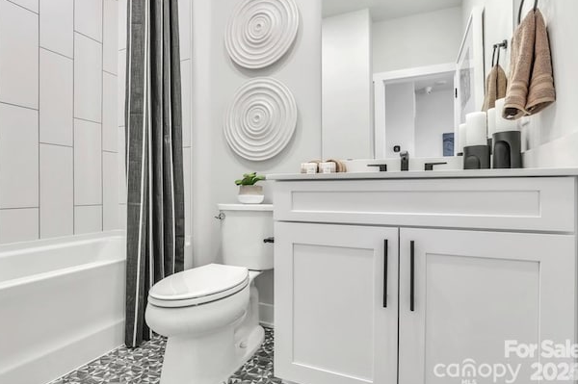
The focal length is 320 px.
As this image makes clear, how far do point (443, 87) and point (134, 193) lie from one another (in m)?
1.62

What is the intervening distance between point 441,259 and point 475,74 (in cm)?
97

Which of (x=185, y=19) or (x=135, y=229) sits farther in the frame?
(x=185, y=19)

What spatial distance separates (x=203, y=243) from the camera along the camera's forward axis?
2.11 m

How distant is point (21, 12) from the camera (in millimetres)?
1801

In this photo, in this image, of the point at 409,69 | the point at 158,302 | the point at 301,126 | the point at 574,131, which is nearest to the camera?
the point at 574,131

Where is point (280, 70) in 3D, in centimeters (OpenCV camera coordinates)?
(-5, -73, 190)

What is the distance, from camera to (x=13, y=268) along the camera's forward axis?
1670 millimetres

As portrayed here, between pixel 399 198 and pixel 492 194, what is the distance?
264mm

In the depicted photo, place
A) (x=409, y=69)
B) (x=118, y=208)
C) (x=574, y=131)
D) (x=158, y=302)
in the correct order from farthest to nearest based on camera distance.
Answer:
(x=118, y=208) → (x=409, y=69) → (x=158, y=302) → (x=574, y=131)

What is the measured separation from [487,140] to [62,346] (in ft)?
6.71

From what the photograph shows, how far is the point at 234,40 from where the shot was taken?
2.02 meters

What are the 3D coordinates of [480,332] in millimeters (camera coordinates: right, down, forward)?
(569, 418, 932)

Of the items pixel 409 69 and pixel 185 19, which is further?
pixel 185 19

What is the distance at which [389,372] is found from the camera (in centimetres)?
104

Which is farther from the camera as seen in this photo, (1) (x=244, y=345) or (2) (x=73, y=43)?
(2) (x=73, y=43)

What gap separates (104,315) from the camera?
63.3 inches

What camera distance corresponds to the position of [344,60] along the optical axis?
173cm

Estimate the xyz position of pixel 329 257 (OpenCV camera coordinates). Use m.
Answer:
(0.15, 0.24, 1.14)

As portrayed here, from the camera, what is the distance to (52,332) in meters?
1.38

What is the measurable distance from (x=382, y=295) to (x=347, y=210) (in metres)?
0.31

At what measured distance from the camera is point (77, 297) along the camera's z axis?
148 cm

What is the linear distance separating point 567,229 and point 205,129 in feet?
6.22
